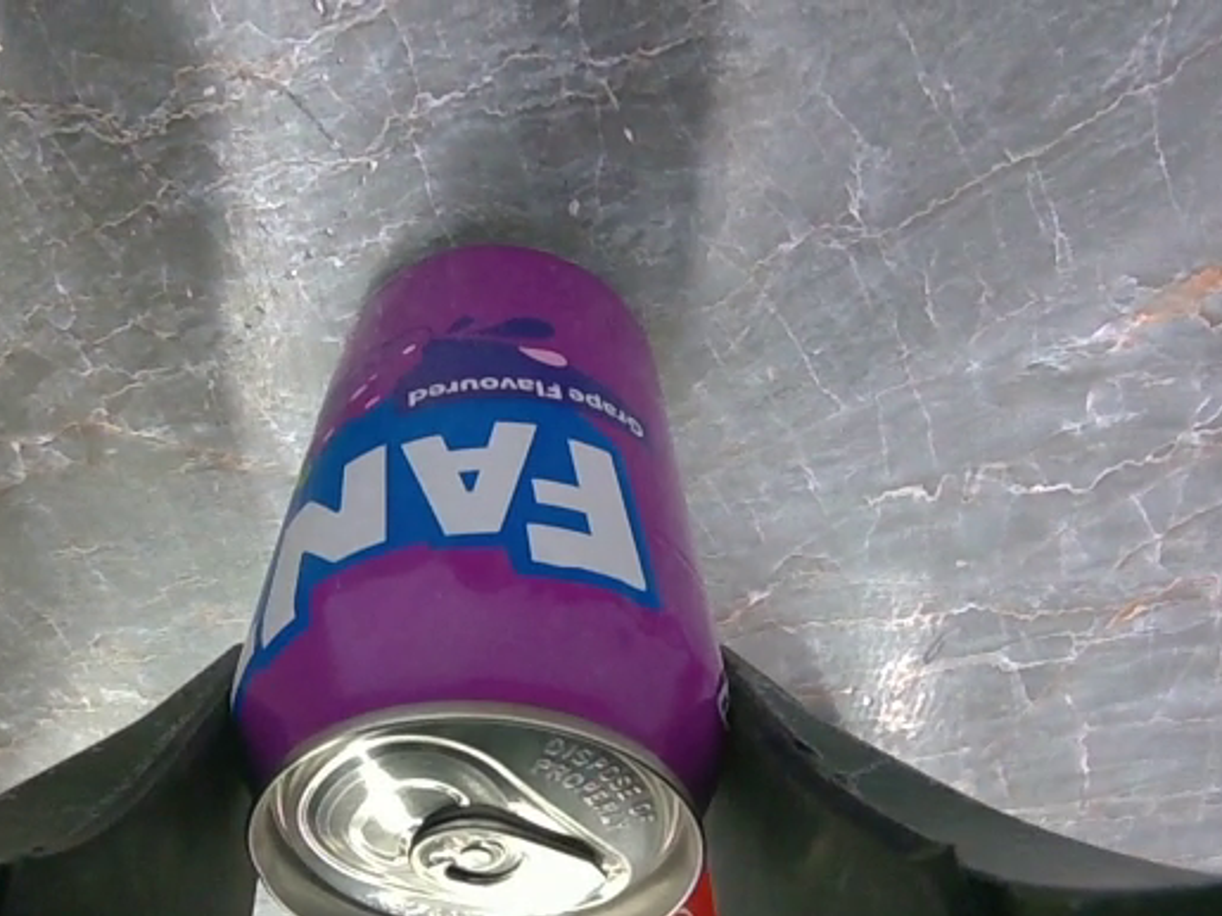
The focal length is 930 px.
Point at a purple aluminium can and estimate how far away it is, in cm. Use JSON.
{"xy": [480, 689], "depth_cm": 9.8}
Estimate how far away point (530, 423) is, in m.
0.13
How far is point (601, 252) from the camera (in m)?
0.18
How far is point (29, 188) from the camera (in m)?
0.17
